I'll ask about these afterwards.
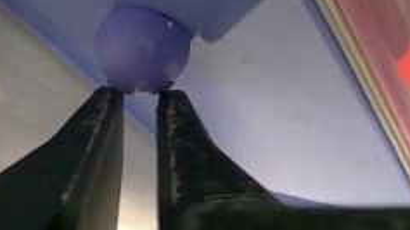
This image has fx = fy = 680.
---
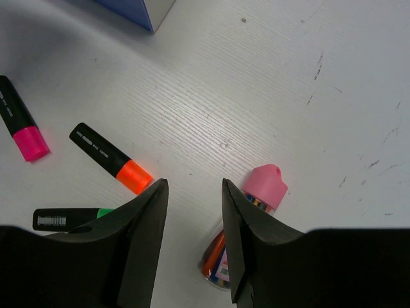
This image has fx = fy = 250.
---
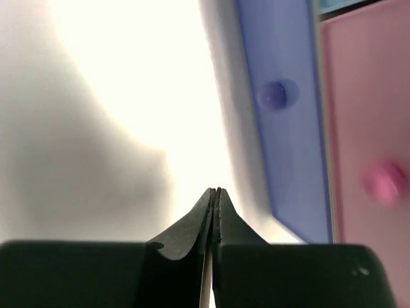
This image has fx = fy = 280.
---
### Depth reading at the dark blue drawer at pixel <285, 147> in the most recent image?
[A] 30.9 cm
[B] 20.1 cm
[B] 20.1 cm

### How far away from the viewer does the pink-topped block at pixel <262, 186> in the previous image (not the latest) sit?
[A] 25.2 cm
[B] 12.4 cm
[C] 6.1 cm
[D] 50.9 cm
[A] 25.2 cm

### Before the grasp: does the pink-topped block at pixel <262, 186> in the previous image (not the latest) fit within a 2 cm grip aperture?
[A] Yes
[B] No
[B] No

